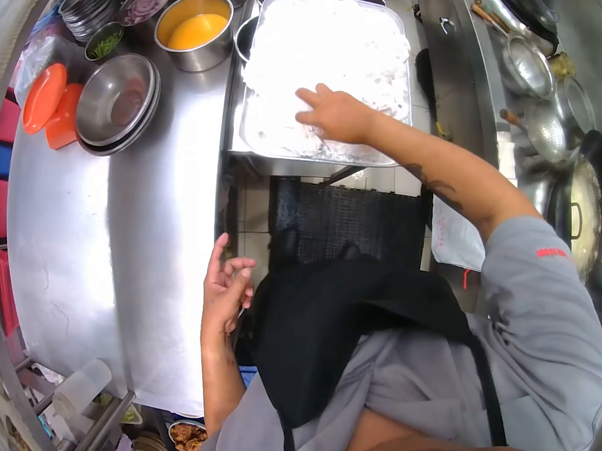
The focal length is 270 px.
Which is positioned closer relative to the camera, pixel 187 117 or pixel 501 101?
pixel 187 117

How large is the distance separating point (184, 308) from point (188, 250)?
130mm

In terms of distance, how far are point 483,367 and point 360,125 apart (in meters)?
0.374

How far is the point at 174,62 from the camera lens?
0.491 meters

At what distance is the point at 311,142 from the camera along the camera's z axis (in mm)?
490

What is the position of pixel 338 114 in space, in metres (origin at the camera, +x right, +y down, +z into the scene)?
(0.061, -0.183, 0.411)

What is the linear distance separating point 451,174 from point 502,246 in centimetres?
12.0

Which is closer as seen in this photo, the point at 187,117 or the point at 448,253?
the point at 187,117

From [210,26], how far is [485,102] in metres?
0.895

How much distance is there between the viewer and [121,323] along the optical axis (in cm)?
51.3

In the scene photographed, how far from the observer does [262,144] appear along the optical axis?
519mm

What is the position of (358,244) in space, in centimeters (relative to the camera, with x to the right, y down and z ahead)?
(30.0, 10.1, 139.1)

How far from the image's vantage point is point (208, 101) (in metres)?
0.529

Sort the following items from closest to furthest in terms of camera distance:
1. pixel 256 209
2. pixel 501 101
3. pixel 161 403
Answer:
pixel 161 403 < pixel 501 101 < pixel 256 209

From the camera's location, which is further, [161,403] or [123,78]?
[161,403]

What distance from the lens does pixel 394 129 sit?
368mm

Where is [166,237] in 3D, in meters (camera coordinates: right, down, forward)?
(-0.287, 0.028, 0.522)

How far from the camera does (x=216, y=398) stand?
0.352 metres

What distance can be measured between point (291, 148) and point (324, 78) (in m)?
0.151

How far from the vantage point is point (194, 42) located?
0.482 m

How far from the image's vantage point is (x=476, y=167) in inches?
11.08

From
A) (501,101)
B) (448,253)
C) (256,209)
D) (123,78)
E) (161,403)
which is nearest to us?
(123,78)

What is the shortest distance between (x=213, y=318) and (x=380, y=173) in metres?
1.300
